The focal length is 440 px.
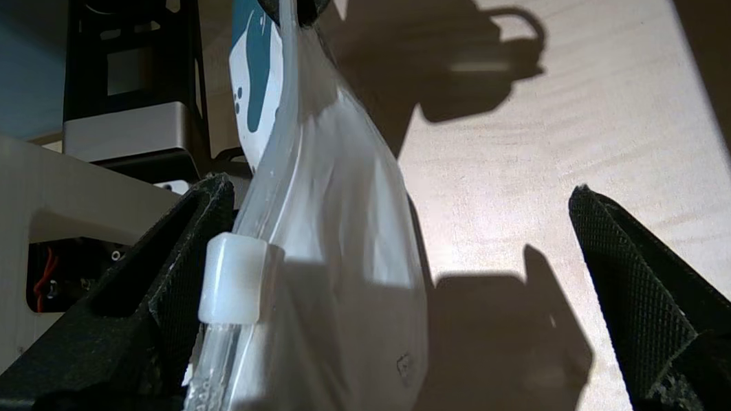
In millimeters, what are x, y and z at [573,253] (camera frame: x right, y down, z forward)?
(105, 24, 225)

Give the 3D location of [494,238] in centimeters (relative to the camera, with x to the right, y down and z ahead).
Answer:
(6.8, 1.7, 23.5)

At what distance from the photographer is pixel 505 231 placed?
0.770 ft

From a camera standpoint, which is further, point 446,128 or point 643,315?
point 446,128

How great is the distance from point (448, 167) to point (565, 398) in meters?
0.129

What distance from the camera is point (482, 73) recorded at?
0.840 feet

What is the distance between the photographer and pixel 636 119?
0.232m

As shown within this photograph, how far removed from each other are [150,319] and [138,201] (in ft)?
1.067

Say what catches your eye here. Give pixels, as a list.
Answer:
- white zip slider [233, 278]
- bag [343, 234]

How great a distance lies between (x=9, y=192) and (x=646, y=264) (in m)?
0.304

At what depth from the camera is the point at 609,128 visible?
234 millimetres

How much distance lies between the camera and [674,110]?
229 millimetres

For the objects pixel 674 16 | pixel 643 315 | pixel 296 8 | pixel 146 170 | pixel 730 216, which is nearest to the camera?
pixel 643 315

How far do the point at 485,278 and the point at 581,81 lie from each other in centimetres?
12.0

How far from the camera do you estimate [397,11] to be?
0.276 metres

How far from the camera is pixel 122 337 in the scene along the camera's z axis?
0.068 metres

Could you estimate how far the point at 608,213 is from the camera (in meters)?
0.096

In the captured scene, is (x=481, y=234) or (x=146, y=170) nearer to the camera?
(x=481, y=234)
